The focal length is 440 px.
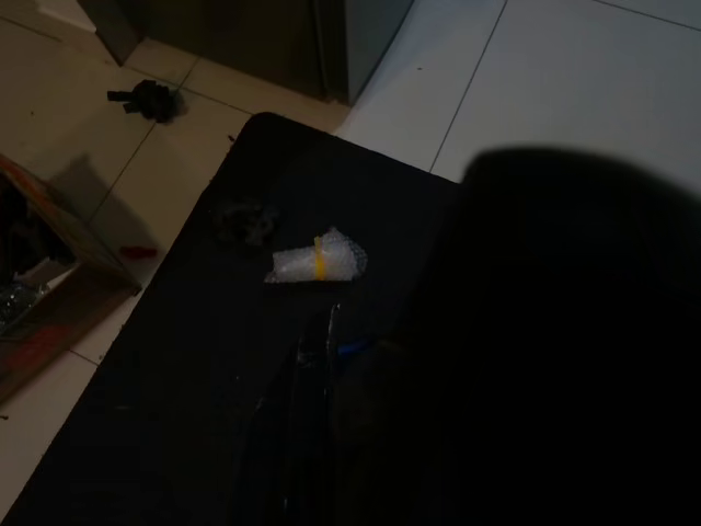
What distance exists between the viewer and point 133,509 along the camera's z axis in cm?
61.0

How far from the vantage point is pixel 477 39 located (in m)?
0.848

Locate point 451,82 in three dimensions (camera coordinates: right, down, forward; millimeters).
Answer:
(187, -340, 820)

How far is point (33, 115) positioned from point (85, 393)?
545 mm

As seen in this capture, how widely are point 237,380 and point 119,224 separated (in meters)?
0.343

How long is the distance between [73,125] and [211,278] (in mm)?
429

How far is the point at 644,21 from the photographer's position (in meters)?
0.852

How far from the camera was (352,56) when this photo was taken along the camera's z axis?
67.7 centimetres

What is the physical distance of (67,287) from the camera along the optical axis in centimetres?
57.6

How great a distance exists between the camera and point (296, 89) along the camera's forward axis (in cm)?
80.5

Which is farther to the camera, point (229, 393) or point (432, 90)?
point (432, 90)

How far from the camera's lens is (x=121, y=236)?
0.741 meters

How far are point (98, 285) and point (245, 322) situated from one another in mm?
213

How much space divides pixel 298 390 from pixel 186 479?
64.6cm

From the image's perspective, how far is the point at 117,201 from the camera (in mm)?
764

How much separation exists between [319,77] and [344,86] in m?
0.047

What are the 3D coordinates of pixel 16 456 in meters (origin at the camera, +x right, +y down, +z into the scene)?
(-0.486, 0.277, 0.641)

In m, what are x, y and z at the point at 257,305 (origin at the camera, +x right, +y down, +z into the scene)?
(-0.144, 0.061, 0.684)

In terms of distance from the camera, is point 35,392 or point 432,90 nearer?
point 35,392

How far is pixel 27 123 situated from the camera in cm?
82.5

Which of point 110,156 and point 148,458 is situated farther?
point 110,156
